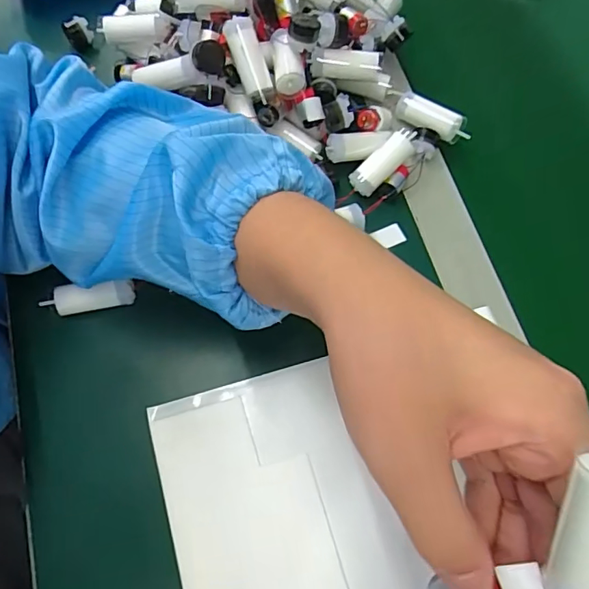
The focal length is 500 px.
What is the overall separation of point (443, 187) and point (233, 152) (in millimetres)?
219

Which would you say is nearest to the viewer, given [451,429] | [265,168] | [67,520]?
[451,429]

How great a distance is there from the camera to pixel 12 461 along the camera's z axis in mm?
293

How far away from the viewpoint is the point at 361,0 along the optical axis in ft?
1.26

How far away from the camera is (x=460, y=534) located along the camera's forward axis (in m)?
0.17

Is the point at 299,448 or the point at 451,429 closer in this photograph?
the point at 451,429

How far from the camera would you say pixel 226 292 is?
0.23 m

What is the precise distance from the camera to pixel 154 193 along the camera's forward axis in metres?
0.23

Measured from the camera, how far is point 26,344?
329 millimetres

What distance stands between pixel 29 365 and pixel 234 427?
0.14m

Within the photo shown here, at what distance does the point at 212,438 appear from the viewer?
312 mm

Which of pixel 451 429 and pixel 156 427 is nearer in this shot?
pixel 451 429

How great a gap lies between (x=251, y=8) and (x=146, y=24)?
8.6 cm

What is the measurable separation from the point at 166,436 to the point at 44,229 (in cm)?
14.3

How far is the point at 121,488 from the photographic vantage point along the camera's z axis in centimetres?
34.2

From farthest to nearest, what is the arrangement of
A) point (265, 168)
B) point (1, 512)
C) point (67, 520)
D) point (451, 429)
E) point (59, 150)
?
1. point (67, 520)
2. point (1, 512)
3. point (59, 150)
4. point (265, 168)
5. point (451, 429)

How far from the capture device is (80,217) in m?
0.26

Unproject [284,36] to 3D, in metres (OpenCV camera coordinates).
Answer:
(-0.007, -0.181, 0.349)

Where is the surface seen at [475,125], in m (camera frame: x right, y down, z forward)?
(0.252, -0.235, 0.695)

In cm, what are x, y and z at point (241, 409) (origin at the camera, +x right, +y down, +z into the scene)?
(-3.4, 7.3, 31.5)

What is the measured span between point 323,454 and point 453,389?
0.16 metres

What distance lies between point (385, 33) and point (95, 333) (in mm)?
313

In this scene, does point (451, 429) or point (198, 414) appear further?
point (198, 414)
